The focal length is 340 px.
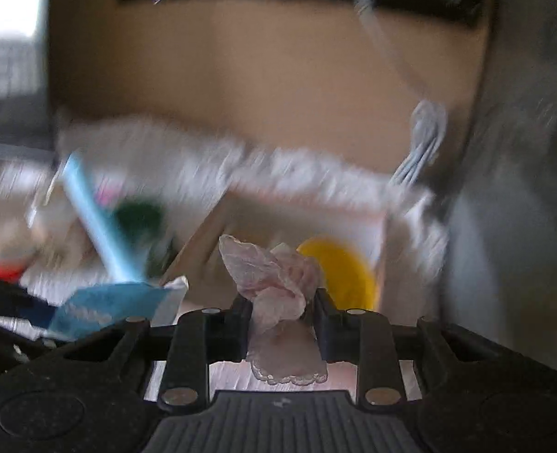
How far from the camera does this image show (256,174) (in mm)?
465

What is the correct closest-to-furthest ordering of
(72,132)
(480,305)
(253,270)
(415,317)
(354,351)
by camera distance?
(354,351), (253,270), (480,305), (415,317), (72,132)

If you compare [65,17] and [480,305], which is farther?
[65,17]

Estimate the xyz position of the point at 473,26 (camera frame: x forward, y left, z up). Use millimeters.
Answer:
(303, -228, 232)

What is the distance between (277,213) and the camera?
0.410 meters

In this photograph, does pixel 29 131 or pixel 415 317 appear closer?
pixel 415 317

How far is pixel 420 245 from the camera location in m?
0.340

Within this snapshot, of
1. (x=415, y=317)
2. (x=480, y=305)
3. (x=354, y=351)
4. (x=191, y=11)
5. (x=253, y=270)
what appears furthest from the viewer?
(x=191, y=11)

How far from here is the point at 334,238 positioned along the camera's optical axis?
402 mm

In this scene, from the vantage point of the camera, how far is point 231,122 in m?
0.469

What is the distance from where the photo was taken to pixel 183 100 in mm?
468

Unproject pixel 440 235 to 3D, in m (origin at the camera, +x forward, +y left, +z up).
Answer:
(0.334, -0.170, -0.010)

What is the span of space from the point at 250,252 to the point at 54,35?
0.610 meters

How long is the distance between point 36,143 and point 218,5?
13.03 inches

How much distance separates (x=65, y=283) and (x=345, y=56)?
1.417 feet

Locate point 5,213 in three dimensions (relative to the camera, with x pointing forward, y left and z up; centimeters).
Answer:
(42.0, 43.8, 1.4)

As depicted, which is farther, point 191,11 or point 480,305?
point 191,11

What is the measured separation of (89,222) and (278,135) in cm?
27.2

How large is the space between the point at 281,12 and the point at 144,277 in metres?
0.346

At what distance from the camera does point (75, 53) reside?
0.458m

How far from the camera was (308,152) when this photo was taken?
462mm

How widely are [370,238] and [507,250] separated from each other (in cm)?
17.8

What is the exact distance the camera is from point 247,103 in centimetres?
44.7
